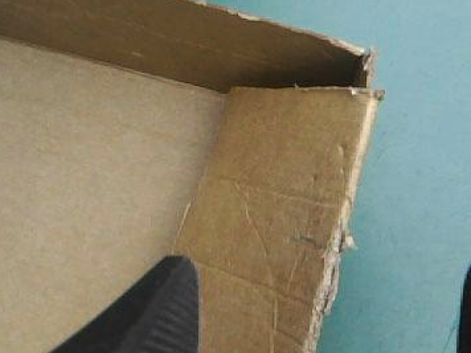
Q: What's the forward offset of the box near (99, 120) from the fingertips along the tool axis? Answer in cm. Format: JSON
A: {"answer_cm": 19.4}
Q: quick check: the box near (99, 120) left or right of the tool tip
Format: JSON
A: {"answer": "left"}
